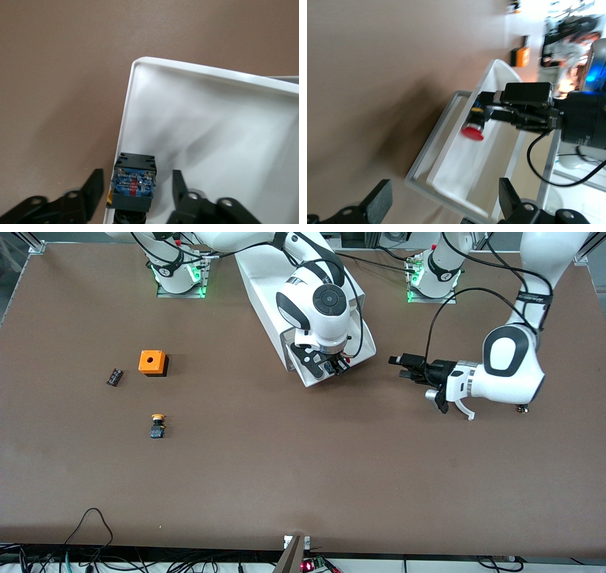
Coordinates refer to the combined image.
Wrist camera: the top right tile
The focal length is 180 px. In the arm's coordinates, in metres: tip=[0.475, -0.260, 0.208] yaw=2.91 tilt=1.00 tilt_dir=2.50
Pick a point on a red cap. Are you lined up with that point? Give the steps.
Red cap: pixel (472, 133)
Going straight down, the gripper lands at: (336, 123)
Gap right in the image ≈ 0.140 m
Gap up in the image ≈ -0.035 m
Image right, in the arm's axes = (cos(yaw), sin(yaw)) = (cos(2.91), sin(2.91)) = (-0.973, 0.230)
Image up, in the arm's axes = (-sin(yaw), cos(yaw)) = (-0.230, -0.973)
Move = gap right · image right + gap up · image up = 0.140 · (-0.973, 0.230) + (-0.035) · (-0.230, -0.973) = (-0.128, 0.066) m
Goal = tip + move = (0.475, -0.260) + (-0.128, 0.066) = (0.347, -0.194) m
Distance to move = √((-0.128)² + 0.066²) = 0.144 m
Lined up (within 0.02 m)? 0.144 ≥ 0.02, so no
